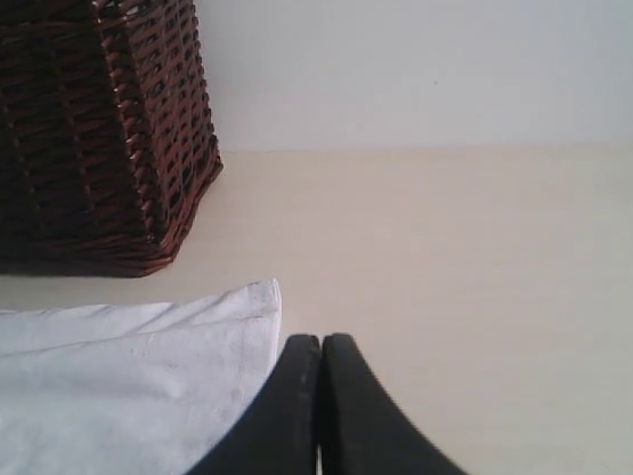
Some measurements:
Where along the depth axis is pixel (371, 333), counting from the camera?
392 millimeters
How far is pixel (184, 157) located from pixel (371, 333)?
235 millimeters
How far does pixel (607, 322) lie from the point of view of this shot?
394 millimeters
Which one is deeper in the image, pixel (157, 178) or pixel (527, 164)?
Pixel (527, 164)
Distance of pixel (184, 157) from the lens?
500 millimeters
